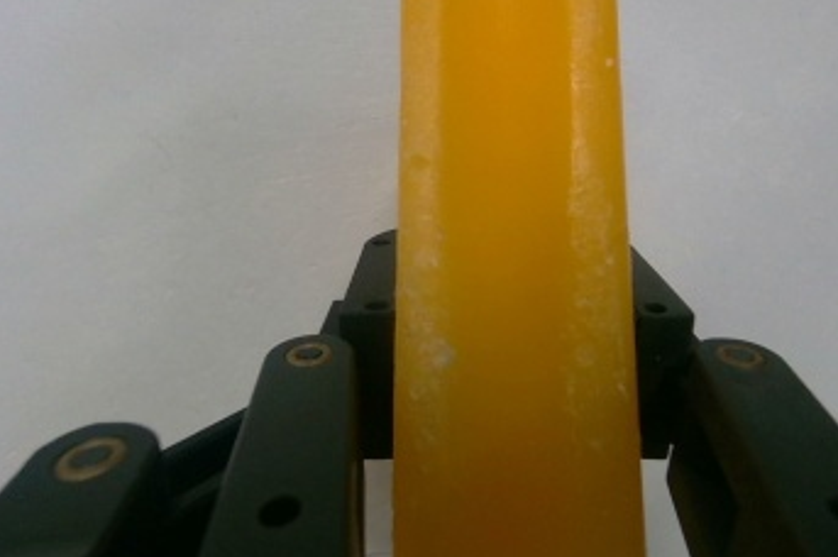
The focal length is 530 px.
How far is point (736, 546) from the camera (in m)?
0.06
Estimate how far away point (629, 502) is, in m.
0.07
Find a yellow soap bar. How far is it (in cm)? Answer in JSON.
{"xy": [519, 494], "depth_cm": 6.9}
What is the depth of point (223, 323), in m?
0.13
